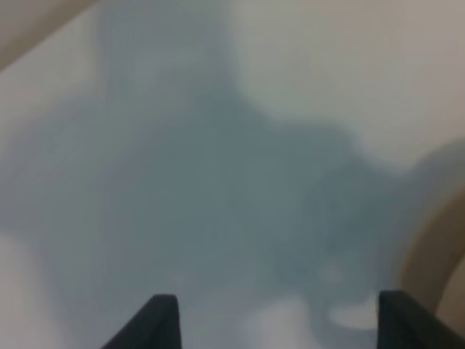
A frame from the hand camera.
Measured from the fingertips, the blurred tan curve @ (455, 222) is 9 centimeters away.
